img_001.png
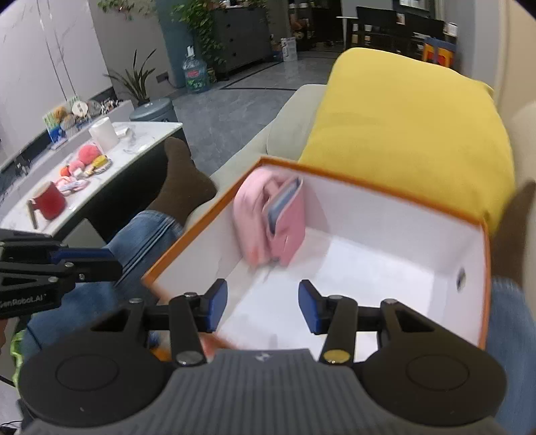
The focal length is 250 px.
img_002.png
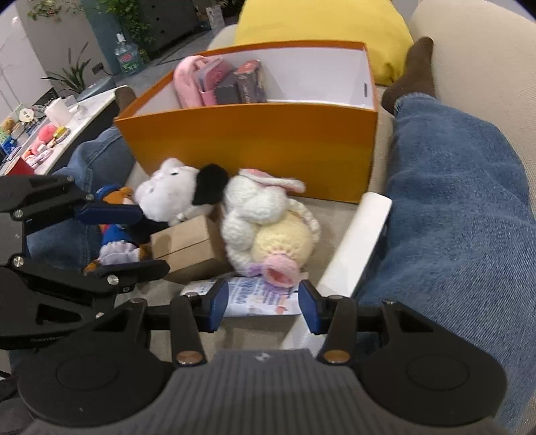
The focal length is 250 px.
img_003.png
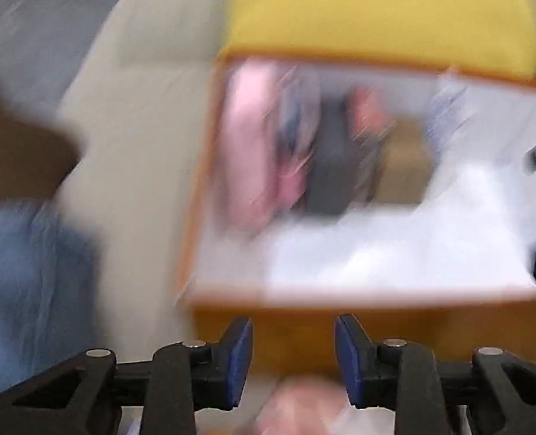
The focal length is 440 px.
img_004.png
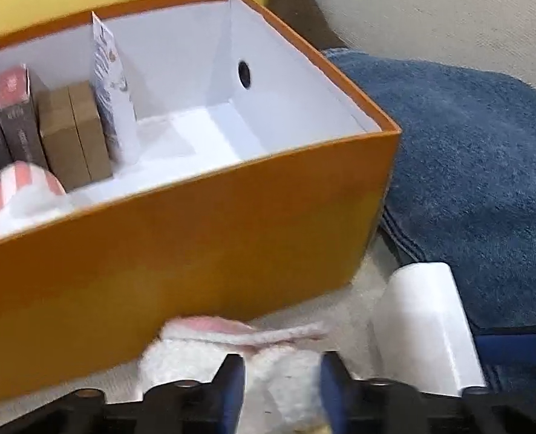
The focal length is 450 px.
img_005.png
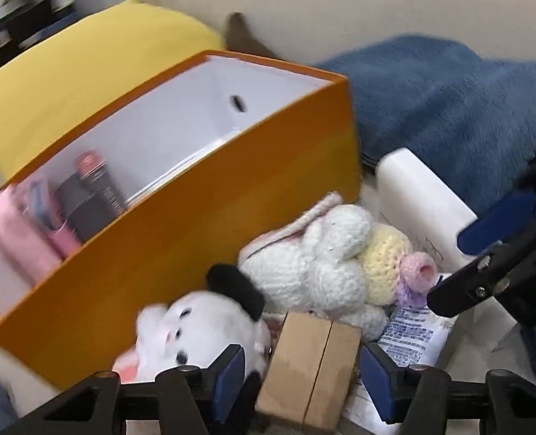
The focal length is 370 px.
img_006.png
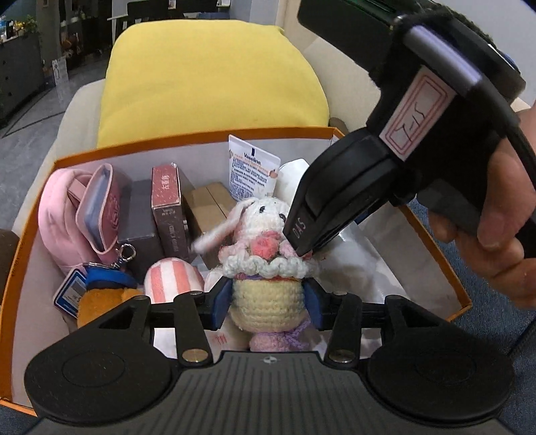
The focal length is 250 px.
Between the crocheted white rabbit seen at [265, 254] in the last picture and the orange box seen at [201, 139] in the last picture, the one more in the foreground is the crocheted white rabbit.
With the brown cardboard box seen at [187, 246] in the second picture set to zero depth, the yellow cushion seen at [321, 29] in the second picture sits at 17.9 centimetres.
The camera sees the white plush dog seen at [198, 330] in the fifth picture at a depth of 18.1 centimetres.
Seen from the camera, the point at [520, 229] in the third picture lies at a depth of 31.9 centimetres.
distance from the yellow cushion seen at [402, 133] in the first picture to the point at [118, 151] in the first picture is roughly 81.6 centimetres
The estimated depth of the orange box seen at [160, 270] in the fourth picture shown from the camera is 17.9 centimetres.
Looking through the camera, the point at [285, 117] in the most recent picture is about 30.9 centimetres away.
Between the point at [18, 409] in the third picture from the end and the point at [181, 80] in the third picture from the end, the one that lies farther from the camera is the point at [181, 80] in the third picture from the end.
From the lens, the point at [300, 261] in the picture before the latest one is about 22.1 centimetres away.
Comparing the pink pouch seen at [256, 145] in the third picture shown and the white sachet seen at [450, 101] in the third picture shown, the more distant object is the white sachet.
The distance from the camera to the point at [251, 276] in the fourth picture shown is 20.9 centimetres.
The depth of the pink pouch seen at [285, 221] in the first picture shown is 26.7 centimetres.
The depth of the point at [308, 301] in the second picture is 10.4 centimetres.
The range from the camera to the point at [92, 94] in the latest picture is 36.5 centimetres.
